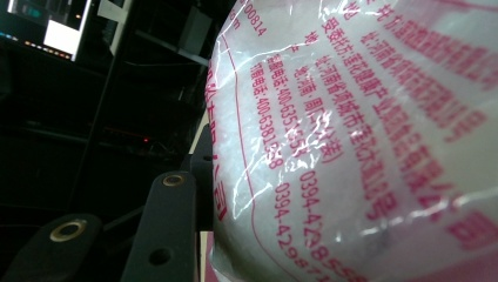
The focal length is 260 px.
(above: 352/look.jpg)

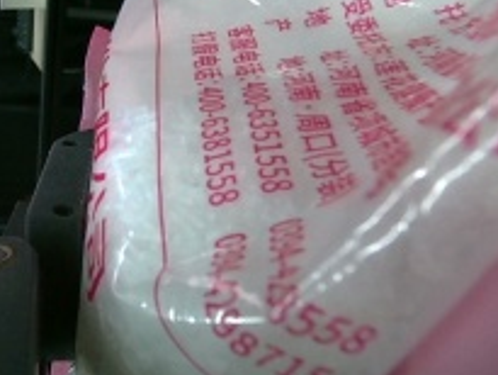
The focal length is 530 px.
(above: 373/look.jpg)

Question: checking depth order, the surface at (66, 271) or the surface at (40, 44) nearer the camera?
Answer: the surface at (66, 271)

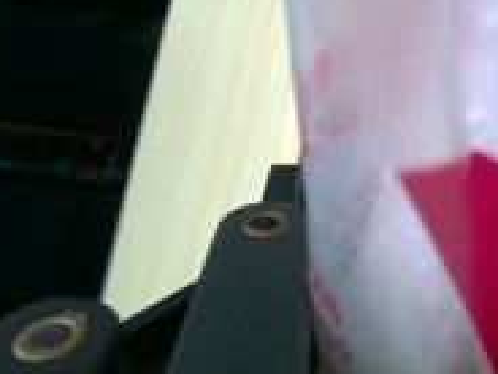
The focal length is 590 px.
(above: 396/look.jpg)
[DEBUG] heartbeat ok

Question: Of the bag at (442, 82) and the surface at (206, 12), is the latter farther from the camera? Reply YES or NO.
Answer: YES

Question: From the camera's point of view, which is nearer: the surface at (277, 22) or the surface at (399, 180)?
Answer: the surface at (399, 180)

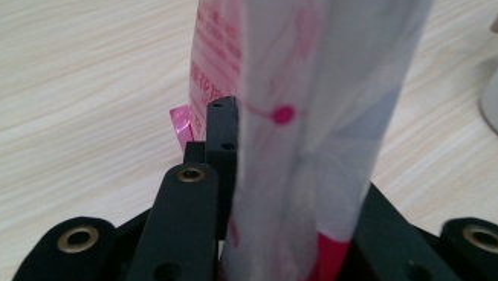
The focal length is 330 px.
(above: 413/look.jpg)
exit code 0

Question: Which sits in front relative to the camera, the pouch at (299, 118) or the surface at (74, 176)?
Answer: the pouch at (299, 118)

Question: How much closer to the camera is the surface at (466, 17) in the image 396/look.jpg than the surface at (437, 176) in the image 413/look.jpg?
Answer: 14.1 cm

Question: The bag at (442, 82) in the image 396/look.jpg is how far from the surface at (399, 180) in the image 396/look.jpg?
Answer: approximately 1.2 cm

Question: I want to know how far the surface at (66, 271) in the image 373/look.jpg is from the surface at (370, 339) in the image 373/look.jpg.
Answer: approximately 4.6 cm

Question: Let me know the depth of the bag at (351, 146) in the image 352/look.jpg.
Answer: approximately 6.0 cm

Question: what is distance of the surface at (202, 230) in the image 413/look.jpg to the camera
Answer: approximately 6.1 cm

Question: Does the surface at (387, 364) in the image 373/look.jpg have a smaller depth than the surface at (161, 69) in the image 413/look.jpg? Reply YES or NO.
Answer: YES

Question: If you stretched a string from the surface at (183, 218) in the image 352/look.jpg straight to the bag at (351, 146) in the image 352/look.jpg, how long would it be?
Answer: approximately 4.4 cm

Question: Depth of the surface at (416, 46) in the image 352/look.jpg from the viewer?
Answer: approximately 6.2 cm

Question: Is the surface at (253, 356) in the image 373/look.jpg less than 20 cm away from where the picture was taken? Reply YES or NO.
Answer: YES

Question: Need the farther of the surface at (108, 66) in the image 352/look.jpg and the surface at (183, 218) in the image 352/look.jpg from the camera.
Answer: the surface at (108, 66) in the image 352/look.jpg

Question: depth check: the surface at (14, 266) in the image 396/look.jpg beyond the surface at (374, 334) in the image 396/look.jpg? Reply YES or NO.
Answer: YES

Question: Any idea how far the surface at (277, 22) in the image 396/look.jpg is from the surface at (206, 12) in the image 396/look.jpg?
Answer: approximately 11.1 cm

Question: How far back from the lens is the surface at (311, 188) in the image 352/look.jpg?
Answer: approximately 6.1 cm

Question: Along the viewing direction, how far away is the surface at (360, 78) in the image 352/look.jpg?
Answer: approximately 6.7 cm

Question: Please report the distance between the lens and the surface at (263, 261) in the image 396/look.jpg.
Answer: approximately 7.3 cm

